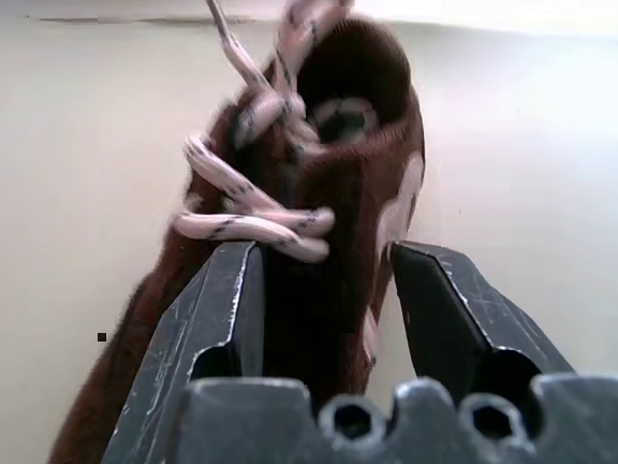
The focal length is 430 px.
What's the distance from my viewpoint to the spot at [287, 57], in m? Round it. 0.11 m
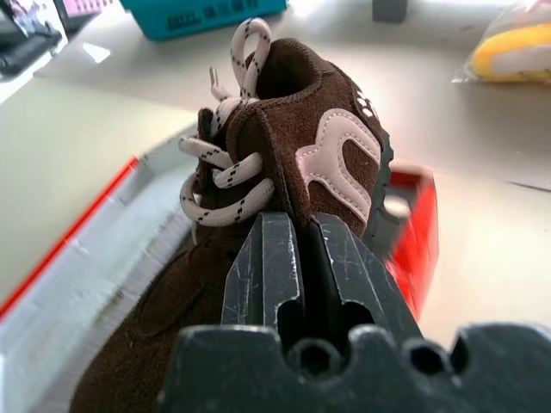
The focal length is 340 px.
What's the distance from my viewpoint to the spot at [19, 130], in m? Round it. 0.47 m
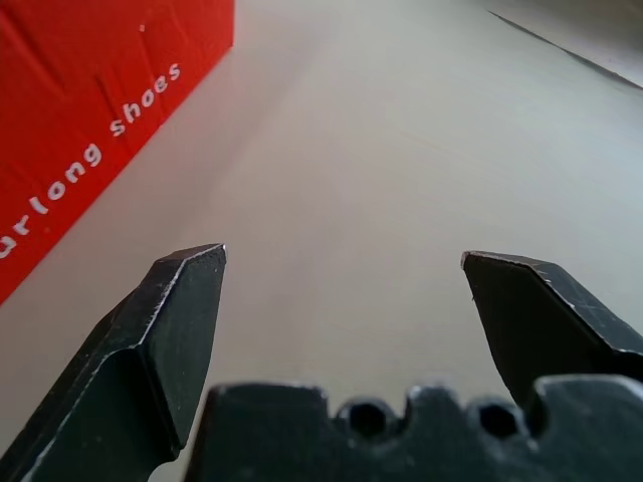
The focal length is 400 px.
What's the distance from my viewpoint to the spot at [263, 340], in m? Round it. 0.13 m
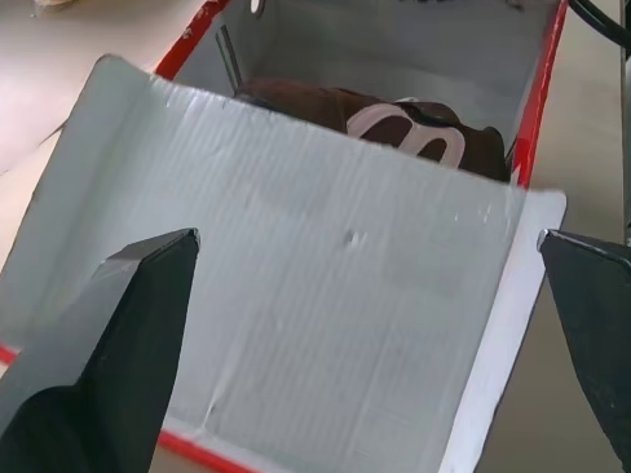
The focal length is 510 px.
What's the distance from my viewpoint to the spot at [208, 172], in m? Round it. 0.24 m
